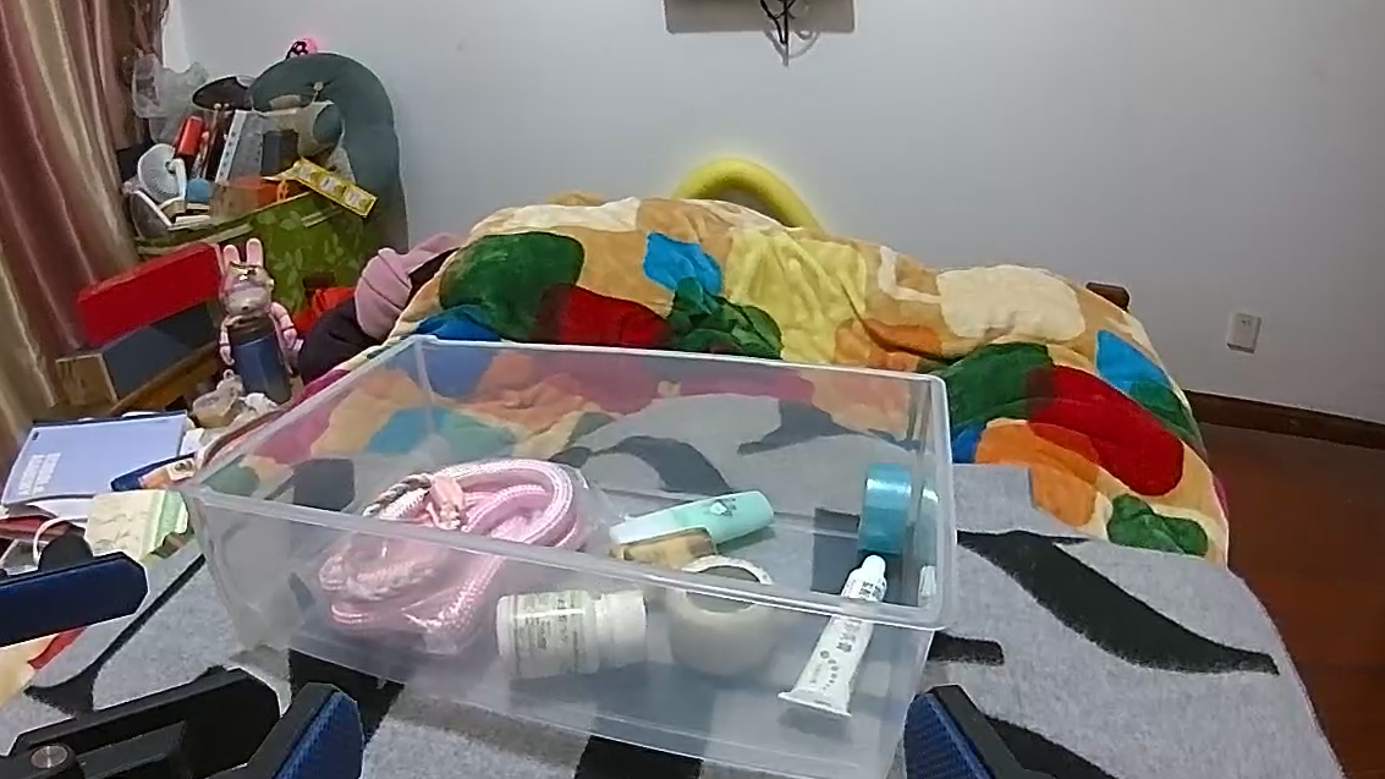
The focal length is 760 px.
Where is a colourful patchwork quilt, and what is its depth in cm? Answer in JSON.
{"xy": [1060, 384], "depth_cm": 61.8}
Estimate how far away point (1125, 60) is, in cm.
117.6
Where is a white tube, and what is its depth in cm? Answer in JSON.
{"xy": [829, 676], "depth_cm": 19.0}
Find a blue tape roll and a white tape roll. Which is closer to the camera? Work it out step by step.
Blue tape roll: pixel (890, 483), depth ≈ 29.2 cm
White tape roll: pixel (720, 637), depth ≈ 19.4 cm
Compare the depths: 19.4 < 29.2
Closer: white tape roll
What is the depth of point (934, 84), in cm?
137.0
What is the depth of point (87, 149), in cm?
142.0
